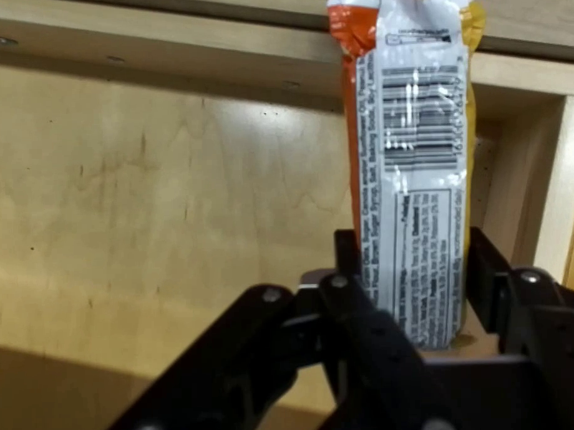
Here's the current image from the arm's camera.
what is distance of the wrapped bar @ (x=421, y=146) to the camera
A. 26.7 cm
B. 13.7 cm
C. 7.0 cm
B. 13.7 cm
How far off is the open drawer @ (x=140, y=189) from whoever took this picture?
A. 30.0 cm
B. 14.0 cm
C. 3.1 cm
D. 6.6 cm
A. 30.0 cm
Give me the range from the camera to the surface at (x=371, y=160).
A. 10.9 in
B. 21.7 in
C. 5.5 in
C. 5.5 in
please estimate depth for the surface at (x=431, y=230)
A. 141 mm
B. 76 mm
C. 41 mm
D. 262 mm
A. 141 mm
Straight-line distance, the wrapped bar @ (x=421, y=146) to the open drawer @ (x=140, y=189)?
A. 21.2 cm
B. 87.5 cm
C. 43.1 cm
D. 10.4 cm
A. 21.2 cm
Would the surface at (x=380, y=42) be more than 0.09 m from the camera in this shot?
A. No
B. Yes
B. Yes
